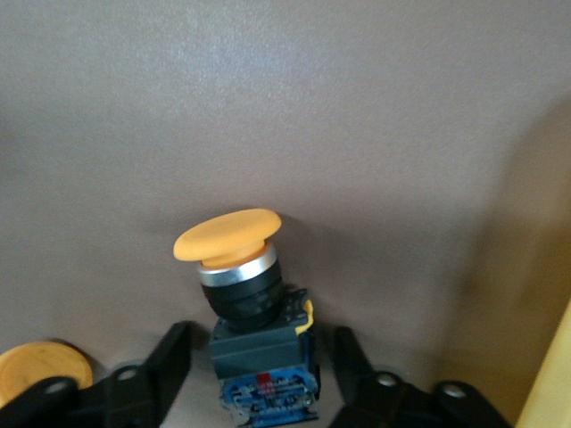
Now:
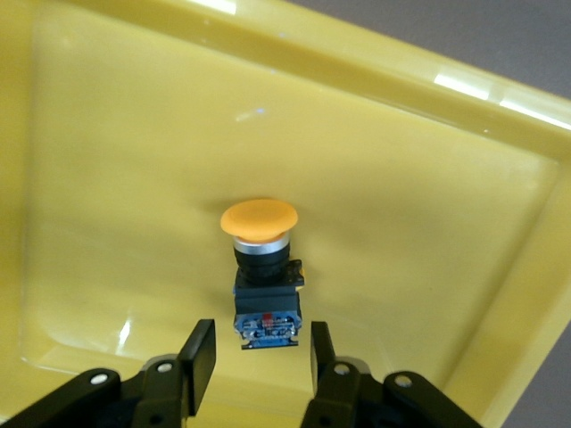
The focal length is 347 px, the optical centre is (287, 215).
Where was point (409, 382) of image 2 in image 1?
on the gripper
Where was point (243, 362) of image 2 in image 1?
out of view
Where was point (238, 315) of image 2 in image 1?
moved
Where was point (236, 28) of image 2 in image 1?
out of view
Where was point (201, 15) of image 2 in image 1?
out of view
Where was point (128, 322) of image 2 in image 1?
out of view
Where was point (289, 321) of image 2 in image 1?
moved
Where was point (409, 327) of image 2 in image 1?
out of view
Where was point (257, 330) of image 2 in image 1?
moved
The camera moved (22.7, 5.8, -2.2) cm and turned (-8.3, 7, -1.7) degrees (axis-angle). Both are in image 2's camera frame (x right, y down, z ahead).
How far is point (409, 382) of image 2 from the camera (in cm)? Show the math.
Match in image 1: it moves with the camera, so can't triangulate
Estimated depth ≈ 10.5 cm
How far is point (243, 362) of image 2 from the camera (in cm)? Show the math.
Match in image 1: out of view, so can't triangulate
Estimated depth ≈ 23.0 cm
